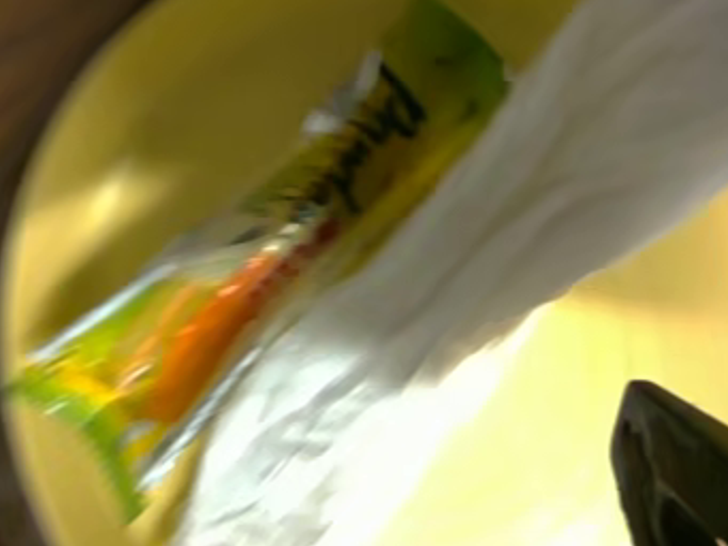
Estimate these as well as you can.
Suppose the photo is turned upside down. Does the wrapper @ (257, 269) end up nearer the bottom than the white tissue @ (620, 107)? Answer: no
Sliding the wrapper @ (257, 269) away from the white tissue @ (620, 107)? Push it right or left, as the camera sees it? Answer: left
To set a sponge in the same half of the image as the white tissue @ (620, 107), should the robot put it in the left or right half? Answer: right
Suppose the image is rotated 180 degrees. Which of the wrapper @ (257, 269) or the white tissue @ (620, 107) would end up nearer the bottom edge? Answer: the white tissue
